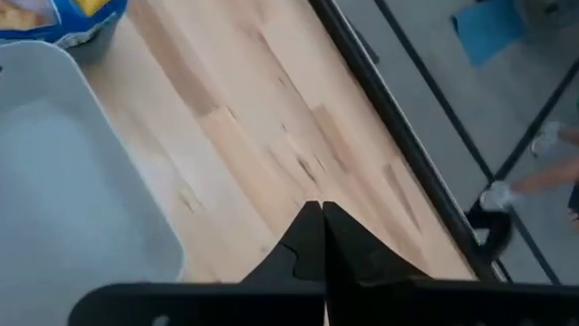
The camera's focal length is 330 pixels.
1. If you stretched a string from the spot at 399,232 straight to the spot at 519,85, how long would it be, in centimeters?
269.4 centimeters.
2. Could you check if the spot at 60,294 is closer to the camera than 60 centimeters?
Yes.
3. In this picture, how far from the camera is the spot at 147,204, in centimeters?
25.6 centimeters.
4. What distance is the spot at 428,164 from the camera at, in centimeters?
47.3 centimeters.
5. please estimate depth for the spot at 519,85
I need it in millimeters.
2496 millimeters.
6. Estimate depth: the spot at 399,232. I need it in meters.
0.441 meters.
